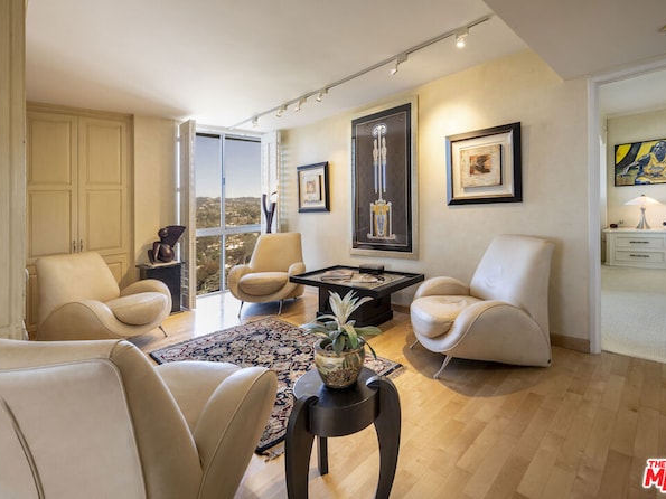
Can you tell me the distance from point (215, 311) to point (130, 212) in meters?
1.81

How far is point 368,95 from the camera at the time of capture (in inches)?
166

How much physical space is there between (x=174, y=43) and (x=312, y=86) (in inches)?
60.5

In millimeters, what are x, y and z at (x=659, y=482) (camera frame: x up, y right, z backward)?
(-1066, 1494, -1510)

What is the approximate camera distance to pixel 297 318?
13.5 feet

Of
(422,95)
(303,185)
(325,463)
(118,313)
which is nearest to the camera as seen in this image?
(325,463)

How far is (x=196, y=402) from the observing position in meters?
1.42

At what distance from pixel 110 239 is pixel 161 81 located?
2232mm

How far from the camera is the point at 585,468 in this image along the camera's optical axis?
1.60 meters

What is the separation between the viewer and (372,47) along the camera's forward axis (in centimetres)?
298

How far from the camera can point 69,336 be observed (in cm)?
292

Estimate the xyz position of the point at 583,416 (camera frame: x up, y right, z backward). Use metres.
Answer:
(-1.00, 1.51, -2.00)

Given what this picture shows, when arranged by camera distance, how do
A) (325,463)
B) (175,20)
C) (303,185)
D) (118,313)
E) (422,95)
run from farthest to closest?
(303,185) > (422,95) > (118,313) > (175,20) > (325,463)

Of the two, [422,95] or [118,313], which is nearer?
[118,313]

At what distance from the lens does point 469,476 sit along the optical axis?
1.59 metres

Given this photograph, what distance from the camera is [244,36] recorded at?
2.77m

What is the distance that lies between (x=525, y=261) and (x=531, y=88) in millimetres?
1648

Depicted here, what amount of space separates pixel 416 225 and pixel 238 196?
328 cm

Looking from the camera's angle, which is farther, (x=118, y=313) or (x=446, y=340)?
(x=118, y=313)

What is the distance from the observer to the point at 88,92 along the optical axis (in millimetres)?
3833

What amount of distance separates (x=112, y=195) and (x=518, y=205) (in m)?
4.94

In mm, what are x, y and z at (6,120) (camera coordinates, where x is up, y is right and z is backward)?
(506, -1276, -1360)

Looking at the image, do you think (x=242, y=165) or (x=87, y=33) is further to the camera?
(x=242, y=165)
